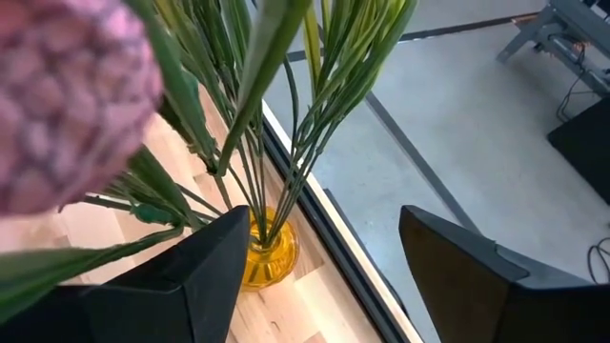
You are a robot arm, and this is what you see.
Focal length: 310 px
gripper advance to level with the yellow vase @ (268, 257) (centimeters)	12.6
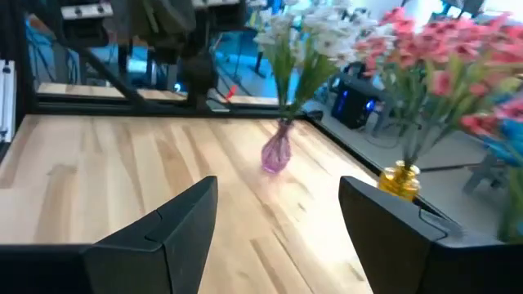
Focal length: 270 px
gripper advance to level with the pink-purple vase (centimeters)	40.6
